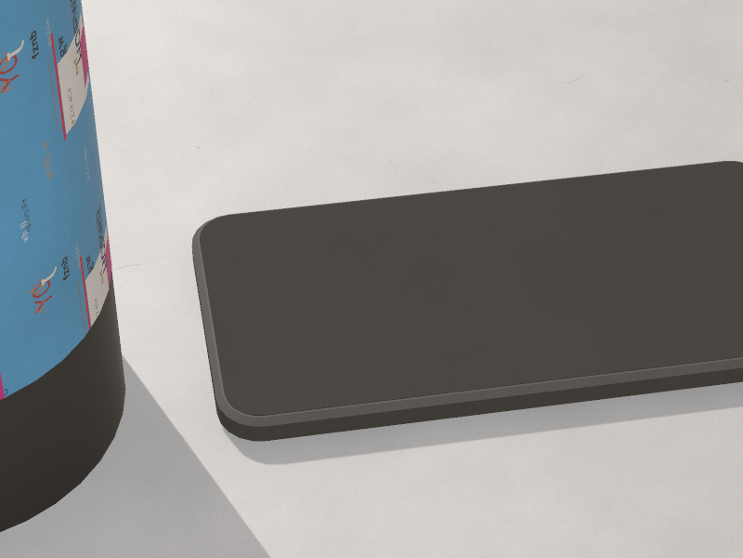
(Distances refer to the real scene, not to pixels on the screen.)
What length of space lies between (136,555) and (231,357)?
56 mm

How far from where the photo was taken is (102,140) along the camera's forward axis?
0.516m

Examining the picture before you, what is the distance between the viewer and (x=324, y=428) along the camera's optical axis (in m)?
0.436

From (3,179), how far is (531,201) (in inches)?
6.70

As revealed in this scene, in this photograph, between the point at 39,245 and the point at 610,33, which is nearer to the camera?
the point at 39,245

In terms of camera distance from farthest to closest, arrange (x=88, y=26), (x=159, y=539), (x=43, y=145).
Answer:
1. (x=88, y=26)
2. (x=159, y=539)
3. (x=43, y=145)

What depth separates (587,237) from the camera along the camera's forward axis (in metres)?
0.477

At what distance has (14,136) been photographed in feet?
1.163

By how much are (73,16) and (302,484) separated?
123 millimetres

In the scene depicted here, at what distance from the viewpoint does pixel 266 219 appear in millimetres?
480

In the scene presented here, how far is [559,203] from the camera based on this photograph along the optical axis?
19.14 inches

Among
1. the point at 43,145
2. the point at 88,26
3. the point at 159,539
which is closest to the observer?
the point at 43,145

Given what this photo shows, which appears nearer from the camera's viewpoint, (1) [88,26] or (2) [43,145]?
(2) [43,145]

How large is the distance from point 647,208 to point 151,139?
0.136 meters

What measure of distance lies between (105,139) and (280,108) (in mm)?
49

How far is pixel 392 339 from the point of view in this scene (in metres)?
0.450

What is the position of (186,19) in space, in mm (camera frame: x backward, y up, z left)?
(-556, 76, 55)

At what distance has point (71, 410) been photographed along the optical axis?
411mm

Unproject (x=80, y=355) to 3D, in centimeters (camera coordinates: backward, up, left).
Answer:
(-40.6, -1.6, 6.3)

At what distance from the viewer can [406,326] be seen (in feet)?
1.486

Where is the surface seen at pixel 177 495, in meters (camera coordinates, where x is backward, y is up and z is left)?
(-0.425, -0.049, 0.044)

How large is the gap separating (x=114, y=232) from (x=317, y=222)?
0.053 meters
